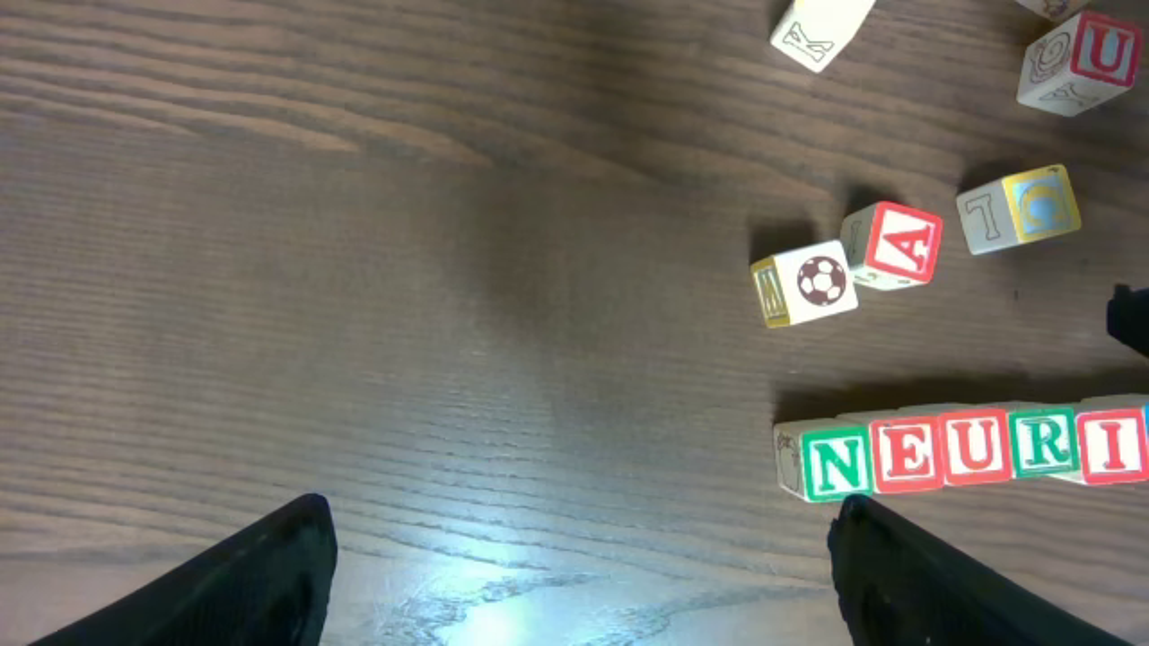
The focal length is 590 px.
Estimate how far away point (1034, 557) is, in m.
0.270
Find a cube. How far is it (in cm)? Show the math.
Position in the image: (1018, 209)
Edges: (1009, 176), (1026, 242)
Size in the image = sqrt((1026 - 1009)^2 + (242 - 176)^2) = 68 px
Actual size: about 2.9 cm
Distance from the camera = focal length * actual size / size in the image = 590 * 2.9 / 68 = 25.2 cm
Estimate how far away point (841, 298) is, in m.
0.242
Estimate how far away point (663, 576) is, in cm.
26.1
